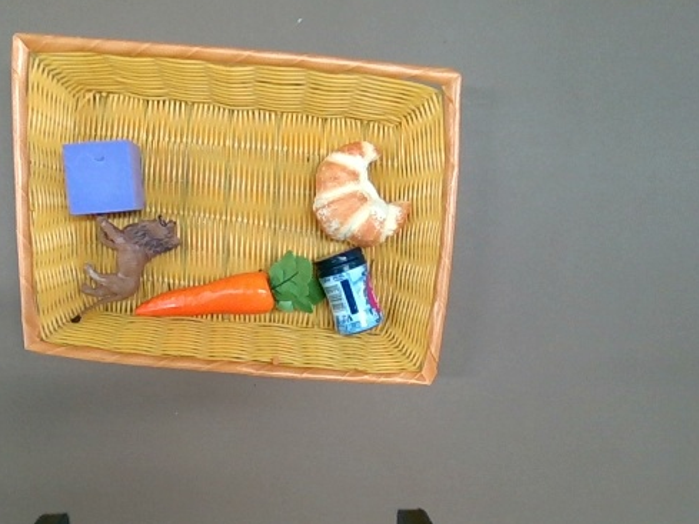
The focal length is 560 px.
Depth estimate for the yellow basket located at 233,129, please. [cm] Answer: 54.0
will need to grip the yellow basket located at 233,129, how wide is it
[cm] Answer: 28.0
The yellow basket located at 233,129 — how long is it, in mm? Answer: 392
